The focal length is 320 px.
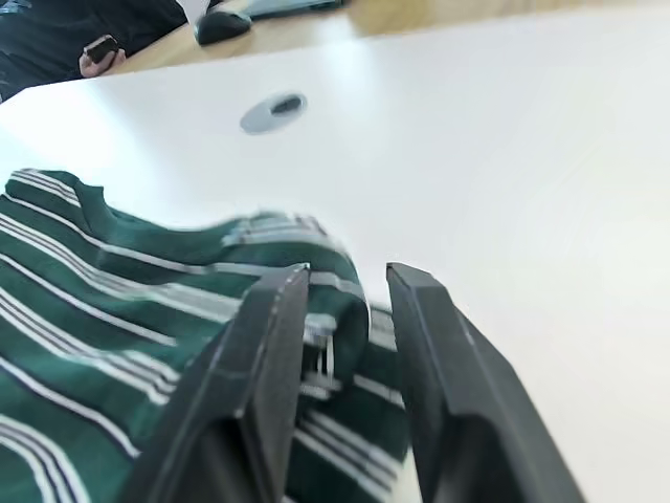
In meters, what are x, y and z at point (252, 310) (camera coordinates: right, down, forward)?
(-0.018, 0.009, 0.069)

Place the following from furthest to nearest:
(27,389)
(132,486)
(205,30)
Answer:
(205,30) > (27,389) > (132,486)

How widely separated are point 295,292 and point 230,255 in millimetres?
91

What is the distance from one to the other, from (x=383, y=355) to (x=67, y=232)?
24.2 cm

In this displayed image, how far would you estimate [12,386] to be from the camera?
0.16m

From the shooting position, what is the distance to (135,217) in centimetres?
22.4

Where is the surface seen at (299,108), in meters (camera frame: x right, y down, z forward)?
(-0.033, -0.141, 0.282)

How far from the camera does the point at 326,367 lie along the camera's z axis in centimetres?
10.3

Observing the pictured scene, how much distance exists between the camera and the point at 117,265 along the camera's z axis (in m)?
0.19

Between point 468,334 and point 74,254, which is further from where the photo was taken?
point 74,254

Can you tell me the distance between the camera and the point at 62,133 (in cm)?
40.8

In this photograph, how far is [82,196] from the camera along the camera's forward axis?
0.799 ft

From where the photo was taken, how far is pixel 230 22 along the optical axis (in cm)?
52.4

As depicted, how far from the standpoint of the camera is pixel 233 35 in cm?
53.1

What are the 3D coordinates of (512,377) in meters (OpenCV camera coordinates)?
(0.033, 0.021, 0.061)

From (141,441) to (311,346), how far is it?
8.9cm

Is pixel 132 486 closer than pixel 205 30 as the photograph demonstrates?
Yes

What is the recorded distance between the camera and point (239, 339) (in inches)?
2.50

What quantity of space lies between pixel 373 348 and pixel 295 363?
1.55 inches

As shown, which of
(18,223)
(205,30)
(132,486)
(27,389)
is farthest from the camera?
(205,30)

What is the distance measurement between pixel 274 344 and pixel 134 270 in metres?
0.16

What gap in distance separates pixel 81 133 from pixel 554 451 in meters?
0.53
